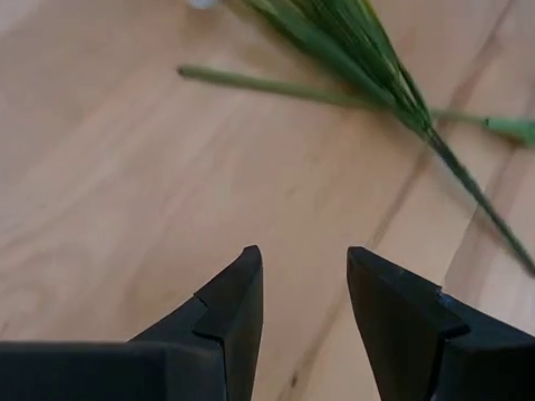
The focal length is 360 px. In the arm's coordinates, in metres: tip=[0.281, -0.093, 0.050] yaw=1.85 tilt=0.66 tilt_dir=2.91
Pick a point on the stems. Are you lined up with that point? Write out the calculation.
Stems: pixel (357, 45)
Spot straight below the gripper: (249, 272)
Error right in the picture: about 0.052 m
Error up in the picture: about 0.117 m
Picture right, in the arm's axes = (cos(yaw), sin(yaw)) = (cos(1.85), sin(1.85)) = (-0.276, 0.961)
Picture up, in the arm's axes = (-sin(yaw), cos(yaw)) = (-0.961, -0.276)
Move = error right * picture right + error up * picture up = 0.052 * (-0.276, 0.961) + 0.117 * (-0.961, -0.276) = (-0.127, 0.018) m
New position = tip + move = (0.281, -0.093) + (-0.127, 0.018) = (0.154, -0.075) m
Distance to move = sqrt((-0.127)^2 + 0.018^2) = 0.128 m
Lined up (within 0.02 m)? 0.128 >= 0.02, so no
